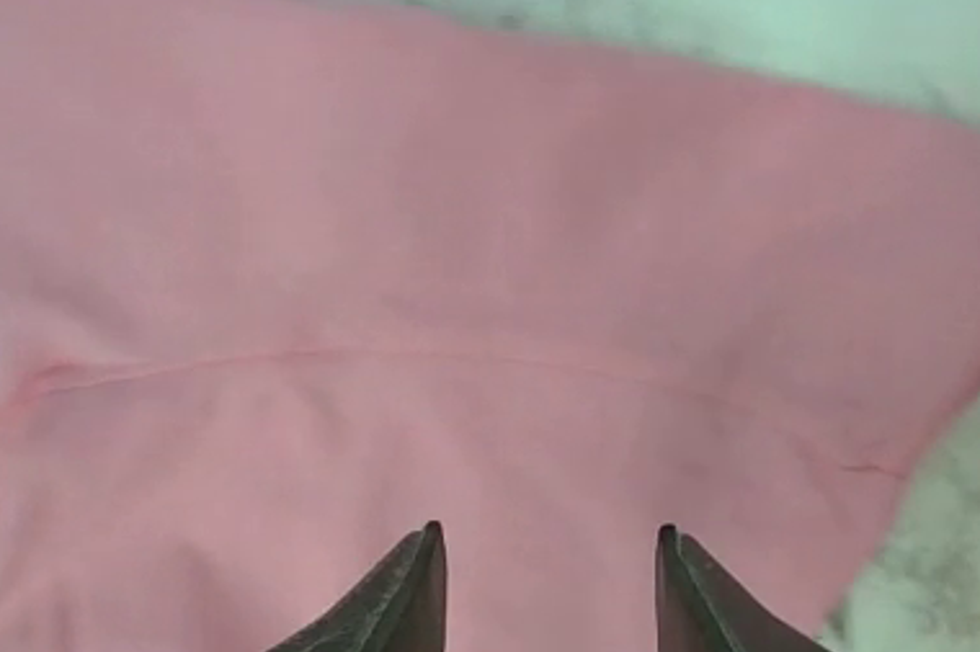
Does the pink cloth at 256,264 appear on the right-hand side relative to the gripper? True or false?
False

With 200 mm more along my pointing direction, would I still be short of the pink cloth at 256,264? True or false?
False

